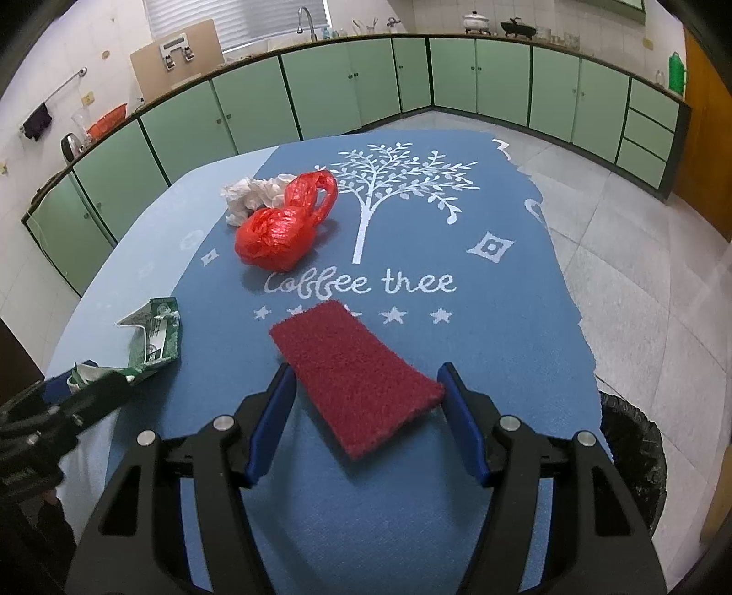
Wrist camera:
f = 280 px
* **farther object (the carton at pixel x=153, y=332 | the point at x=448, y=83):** the point at x=448, y=83
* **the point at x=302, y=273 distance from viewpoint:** 19.4 cm
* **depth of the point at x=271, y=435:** 8.0 cm
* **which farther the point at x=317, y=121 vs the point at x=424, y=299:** the point at x=317, y=121
